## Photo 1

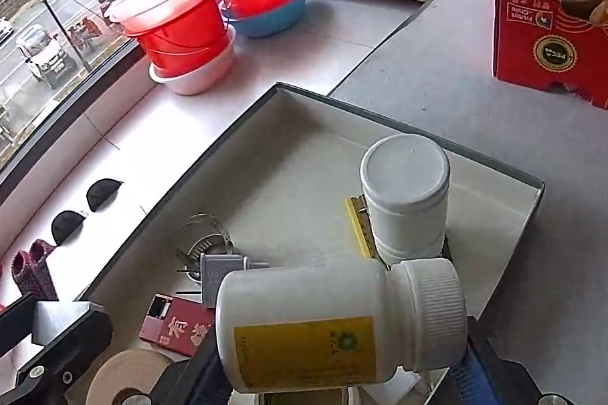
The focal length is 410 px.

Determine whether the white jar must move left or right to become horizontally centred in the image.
left
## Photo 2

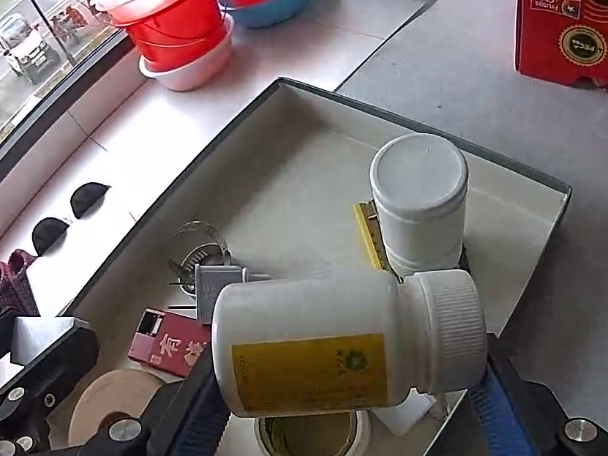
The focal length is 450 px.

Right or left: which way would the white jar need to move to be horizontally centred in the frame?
left
